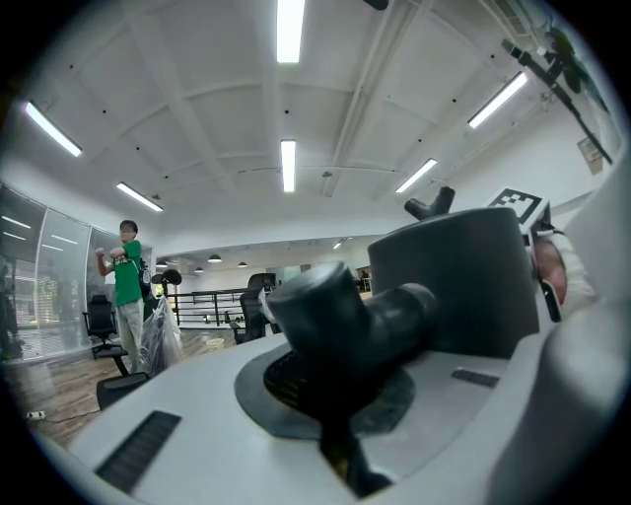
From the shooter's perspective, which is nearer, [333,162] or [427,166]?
[427,166]

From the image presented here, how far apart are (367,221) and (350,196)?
3.056ft

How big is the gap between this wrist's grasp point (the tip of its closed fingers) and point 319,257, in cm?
555.7

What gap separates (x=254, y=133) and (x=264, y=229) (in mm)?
2311

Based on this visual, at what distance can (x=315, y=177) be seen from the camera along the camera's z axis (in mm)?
3504

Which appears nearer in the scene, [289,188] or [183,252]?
[289,188]

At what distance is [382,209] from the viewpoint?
4.510 meters

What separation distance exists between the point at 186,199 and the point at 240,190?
1.675 metres

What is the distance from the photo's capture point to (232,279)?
507.3cm

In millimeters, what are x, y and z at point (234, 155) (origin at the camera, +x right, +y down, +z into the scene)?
(-1789, -2122, 2631)

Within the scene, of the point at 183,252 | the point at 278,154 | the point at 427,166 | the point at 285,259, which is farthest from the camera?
the point at 285,259

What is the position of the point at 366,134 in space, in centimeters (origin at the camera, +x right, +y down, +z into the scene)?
(90.0, -216.8, 221.5)

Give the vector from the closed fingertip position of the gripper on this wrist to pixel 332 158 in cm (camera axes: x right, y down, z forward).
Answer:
(34.8, -218.7, 288.3)

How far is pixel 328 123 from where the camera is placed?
216.9cm

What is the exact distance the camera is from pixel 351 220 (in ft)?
14.056

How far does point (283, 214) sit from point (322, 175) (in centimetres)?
183.4

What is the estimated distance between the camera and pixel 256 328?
4.765 feet

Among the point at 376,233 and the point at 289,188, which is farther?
the point at 376,233

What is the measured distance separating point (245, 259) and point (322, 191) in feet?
11.975

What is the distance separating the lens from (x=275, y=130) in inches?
87.60

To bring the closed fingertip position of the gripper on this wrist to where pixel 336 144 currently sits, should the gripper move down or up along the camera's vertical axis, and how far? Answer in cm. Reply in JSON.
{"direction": "up", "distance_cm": 228.6}

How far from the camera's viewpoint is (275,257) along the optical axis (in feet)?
17.789

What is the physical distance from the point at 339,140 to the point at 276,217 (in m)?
2.480

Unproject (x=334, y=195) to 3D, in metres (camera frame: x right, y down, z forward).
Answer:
(0.541, -1.747, 4.320)

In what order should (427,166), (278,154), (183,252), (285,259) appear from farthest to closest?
(285,259) > (183,252) > (278,154) > (427,166)

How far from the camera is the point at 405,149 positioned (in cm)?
258.2

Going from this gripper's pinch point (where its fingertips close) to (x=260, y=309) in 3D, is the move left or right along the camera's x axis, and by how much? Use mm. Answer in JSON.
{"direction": "left", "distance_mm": 604}
